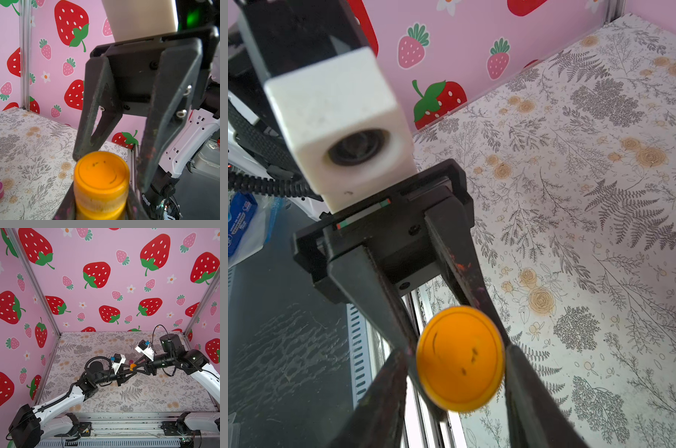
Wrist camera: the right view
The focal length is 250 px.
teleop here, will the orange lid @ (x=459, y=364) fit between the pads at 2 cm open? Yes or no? no
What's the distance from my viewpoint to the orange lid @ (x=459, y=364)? 8.4 cm
